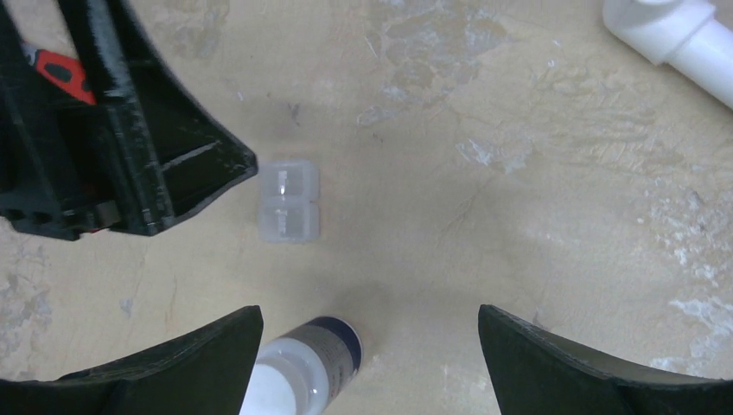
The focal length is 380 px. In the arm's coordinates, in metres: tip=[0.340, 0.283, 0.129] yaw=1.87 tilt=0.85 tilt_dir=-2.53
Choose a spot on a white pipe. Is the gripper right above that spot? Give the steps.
White pipe: pixel (672, 30)
Spot straight below the gripper: (423, 275)
Gap right in the picture ≈ 0.138 m
Gap up in the picture ≈ 0.131 m
Picture right, in the arm's axes = (cos(yaw), sin(yaw)) = (cos(1.87), sin(1.87)) = (-0.295, 0.956)
Picture up, in the arm's axes = (-sin(yaw), cos(yaw)) = (-0.956, -0.295)
Move = gap right × picture right + gap up × picture up = 0.138 × (-0.295, 0.956) + 0.131 × (-0.956, -0.295) = (-0.166, 0.093) m
Goal = tip + move = (0.340, 0.283) + (-0.166, 0.093) = (0.174, 0.376) m
Distance to move = √((-0.166)² + 0.093²) = 0.190 m
Lined up (within 0.02 m)? 0.190 ≥ 0.02, so no
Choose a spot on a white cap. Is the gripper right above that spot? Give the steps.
White cap: pixel (270, 398)
Spot straight below the gripper: (423, 275)
Gap right in the picture ≈ -0.061 m
Gap up in the picture ≈ -0.055 m
Picture right, in the arm's axes = (cos(yaw), sin(yaw)) = (cos(1.87), sin(1.87)) = (-0.295, 0.956)
Picture up, in the arm's axes = (-sin(yaw), cos(yaw)) = (-0.956, -0.295)
Move = gap right × picture right + gap up × picture up = -0.061 × (-0.295, 0.956) + (-0.055) × (-0.956, -0.295) = (0.071, -0.042) m
Goal = tip + move = (0.340, 0.283) + (0.071, -0.042) = (0.411, 0.241) m
Distance to move = √(0.071² + (-0.042)²) = 0.082 m
Lined up (within 0.02 m)? 0.082 ≥ 0.02, so no
